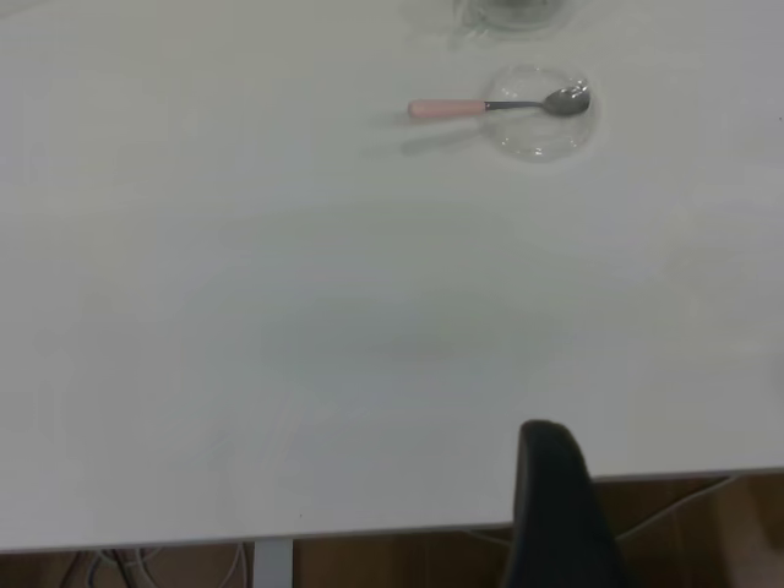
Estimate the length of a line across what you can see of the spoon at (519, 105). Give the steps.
Physical size ≈ 13.4 cm
Opposite edges: (412, 116), (589, 98)
Apparent size = √((589 − 412)² + (116 − 98)²) = 178 px
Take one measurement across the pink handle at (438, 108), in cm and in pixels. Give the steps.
Physical size ≈ 5.8 cm
Opposite edges: (408, 109), (484, 107)
Apparent size = √((484 − 408)² + (109 − 107)²) = 76 px
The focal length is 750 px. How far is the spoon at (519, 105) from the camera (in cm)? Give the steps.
Distance from the camera = focal length × physical size ÷ apparent size = 750 × 13.4 ÷ 178 = 56.5 cm
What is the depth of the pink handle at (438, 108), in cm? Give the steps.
Distance from the camera = focal length × physical size ÷ apparent size = 750 × 5.8 ÷ 76 = 57.2 cm
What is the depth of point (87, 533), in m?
0.45
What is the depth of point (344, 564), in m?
1.14
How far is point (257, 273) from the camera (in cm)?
51.6
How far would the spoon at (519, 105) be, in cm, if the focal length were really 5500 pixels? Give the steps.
Distance from the camera = focal length × physical size ÷ apparent size = 5500 × 13.4 ÷ 178 = 414.0 cm
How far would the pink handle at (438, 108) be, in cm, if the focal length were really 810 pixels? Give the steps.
Distance from the camera = focal length × physical size ÷ apparent size = 810 × 5.8 ÷ 76 = 61.8 cm
